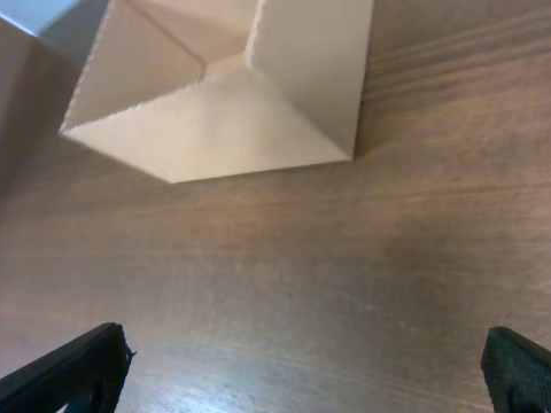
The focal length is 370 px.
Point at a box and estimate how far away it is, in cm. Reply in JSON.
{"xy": [216, 95], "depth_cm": 18.6}
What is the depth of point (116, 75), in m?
0.295
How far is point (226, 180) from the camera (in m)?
0.308
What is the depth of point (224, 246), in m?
0.286
